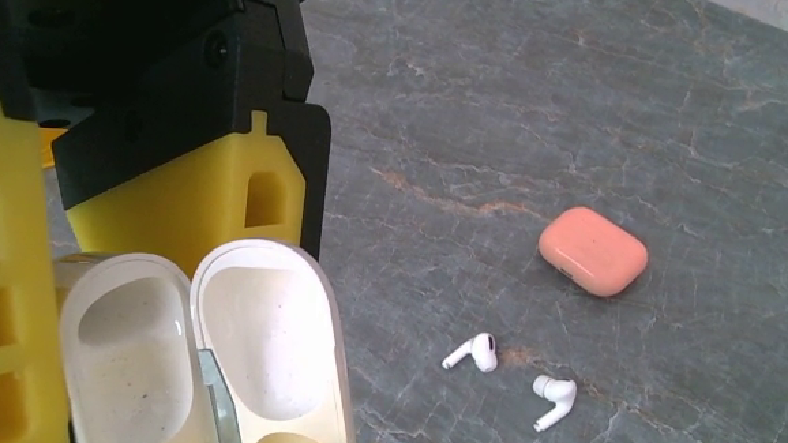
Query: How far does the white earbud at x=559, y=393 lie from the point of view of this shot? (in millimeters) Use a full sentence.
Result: The estimated depth of the white earbud at x=559, y=393 from the camera is 289mm.
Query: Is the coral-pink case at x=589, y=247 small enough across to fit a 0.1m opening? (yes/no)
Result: yes
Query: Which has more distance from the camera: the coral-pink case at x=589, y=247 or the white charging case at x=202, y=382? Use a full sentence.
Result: When the white charging case at x=202, y=382 and the coral-pink case at x=589, y=247 are compared by camera distance, the farther is the coral-pink case.
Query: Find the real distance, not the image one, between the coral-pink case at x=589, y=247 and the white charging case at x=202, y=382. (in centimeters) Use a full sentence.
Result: Between the coral-pink case at x=589, y=247 and the white charging case at x=202, y=382, the distance is 29.3cm.
